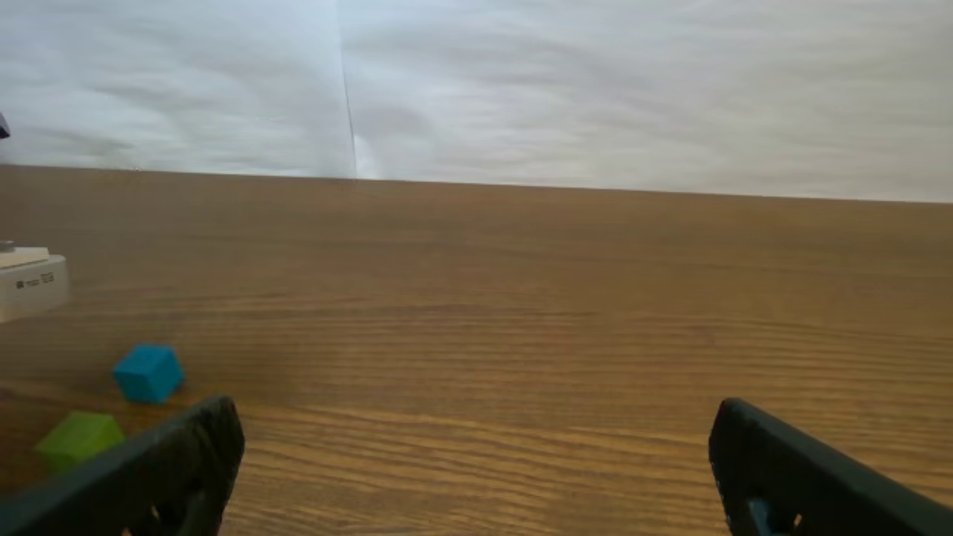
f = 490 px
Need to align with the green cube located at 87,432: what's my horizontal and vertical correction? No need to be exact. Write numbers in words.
Nine inches to the left, five inches down
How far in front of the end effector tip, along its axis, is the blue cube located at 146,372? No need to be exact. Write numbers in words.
Seven inches
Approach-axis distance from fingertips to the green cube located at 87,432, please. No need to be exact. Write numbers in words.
Five inches
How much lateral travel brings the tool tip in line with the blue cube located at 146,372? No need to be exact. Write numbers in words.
Nine inches to the left
